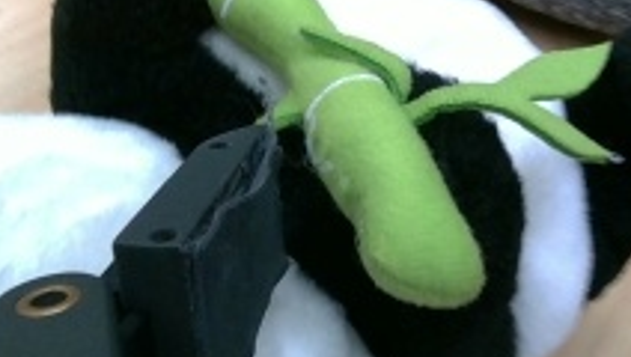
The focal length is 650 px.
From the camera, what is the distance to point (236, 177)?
0.281ft

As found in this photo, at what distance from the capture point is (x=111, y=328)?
6.6cm

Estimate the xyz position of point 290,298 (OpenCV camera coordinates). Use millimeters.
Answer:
(-4, 21, 115)

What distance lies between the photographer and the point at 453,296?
0.094m

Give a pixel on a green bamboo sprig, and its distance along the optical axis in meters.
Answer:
(376,147), 0.105 meters

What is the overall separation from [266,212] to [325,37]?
0.046 m

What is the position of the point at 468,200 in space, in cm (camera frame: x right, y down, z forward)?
(3.1, 0.4, 12.6)

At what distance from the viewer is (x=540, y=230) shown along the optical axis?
13.5cm

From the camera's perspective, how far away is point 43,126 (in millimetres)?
124

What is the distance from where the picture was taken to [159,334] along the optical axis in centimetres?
7.3

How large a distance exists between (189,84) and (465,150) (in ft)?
0.199

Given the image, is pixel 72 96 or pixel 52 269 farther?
pixel 72 96

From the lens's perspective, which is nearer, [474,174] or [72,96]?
[474,174]

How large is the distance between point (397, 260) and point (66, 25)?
93mm

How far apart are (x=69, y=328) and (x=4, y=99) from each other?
0.209 meters

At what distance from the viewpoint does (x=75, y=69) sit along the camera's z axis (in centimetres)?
14.6

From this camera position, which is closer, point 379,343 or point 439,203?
point 439,203

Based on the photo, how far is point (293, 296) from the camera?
0.376ft
